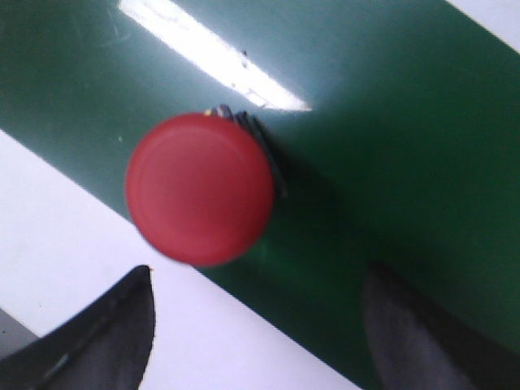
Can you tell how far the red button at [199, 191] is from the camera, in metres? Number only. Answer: 0.100
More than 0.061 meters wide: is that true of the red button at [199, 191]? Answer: No.
